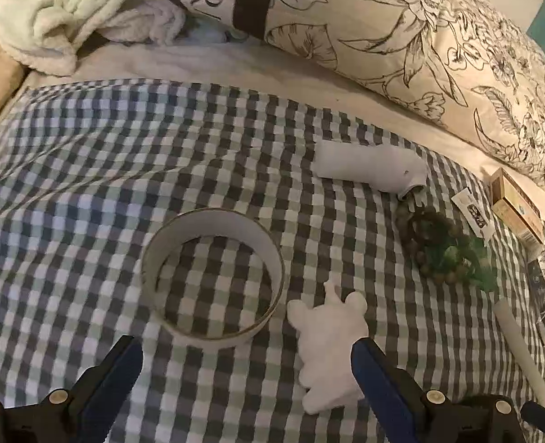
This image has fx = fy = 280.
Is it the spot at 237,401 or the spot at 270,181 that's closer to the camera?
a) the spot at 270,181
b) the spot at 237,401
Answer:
b
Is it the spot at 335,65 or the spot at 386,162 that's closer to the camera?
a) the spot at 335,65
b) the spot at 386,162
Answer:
b
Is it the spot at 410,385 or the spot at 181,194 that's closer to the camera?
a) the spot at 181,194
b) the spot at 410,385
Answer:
b
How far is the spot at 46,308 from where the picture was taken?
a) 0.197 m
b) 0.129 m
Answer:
b
